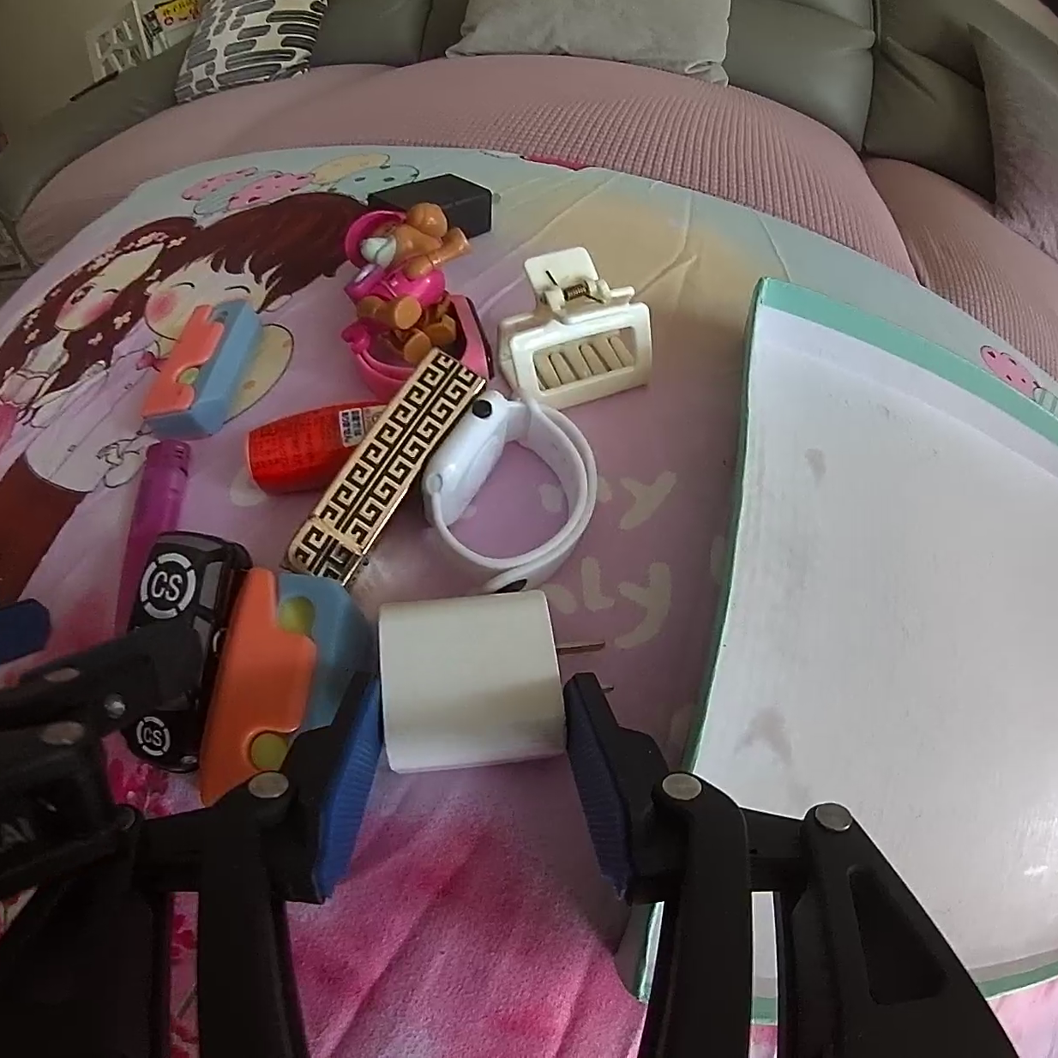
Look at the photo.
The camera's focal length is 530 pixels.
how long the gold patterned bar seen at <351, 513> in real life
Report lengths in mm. about 77 mm
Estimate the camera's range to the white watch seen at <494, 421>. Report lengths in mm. about 145 mm
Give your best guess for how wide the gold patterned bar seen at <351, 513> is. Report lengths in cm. about 1.9 cm
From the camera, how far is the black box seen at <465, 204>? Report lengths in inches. about 8.6 in
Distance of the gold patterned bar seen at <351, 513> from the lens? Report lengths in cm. about 14.7 cm
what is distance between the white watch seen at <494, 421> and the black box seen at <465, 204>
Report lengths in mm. about 151 mm
